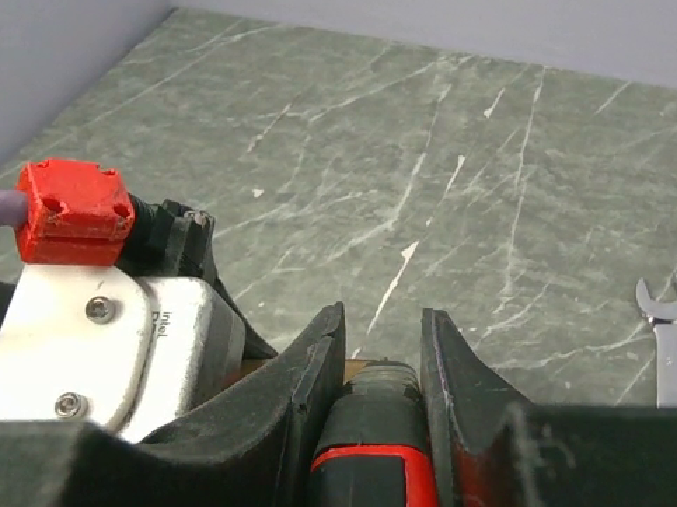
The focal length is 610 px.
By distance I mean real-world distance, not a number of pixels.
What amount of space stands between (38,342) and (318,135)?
0.551 m

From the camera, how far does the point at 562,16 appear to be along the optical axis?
60.1 centimetres

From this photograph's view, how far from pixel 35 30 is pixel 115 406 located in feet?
2.520

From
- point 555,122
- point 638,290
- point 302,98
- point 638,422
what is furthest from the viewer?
point 302,98

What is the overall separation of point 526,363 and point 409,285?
120mm

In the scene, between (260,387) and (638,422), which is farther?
(260,387)

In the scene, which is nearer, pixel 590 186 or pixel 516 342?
pixel 516 342

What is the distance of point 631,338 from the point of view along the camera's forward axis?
0.440 metres

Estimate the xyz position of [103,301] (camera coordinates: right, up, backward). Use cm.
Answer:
(-4.8, -1.0, -13.1)

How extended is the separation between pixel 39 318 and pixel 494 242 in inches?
17.24

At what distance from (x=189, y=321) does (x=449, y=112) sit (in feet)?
1.808

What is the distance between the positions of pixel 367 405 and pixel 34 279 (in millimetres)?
80

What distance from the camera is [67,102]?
2.712 ft

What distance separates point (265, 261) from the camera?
1.868ft

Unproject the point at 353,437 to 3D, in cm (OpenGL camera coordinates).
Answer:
(0.2, -2.7, -9.1)

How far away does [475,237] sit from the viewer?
531 millimetres

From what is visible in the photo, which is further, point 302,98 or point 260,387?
point 302,98

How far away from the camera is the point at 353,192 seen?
59.7cm

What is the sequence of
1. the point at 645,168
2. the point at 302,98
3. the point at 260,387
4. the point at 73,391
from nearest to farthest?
the point at 260,387 → the point at 73,391 → the point at 645,168 → the point at 302,98

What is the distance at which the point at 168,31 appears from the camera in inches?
33.72

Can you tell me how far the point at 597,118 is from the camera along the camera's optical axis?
1.918 ft

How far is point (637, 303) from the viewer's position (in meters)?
0.454

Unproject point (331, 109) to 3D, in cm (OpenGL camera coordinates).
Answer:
(-0.6, 16.0, -68.0)
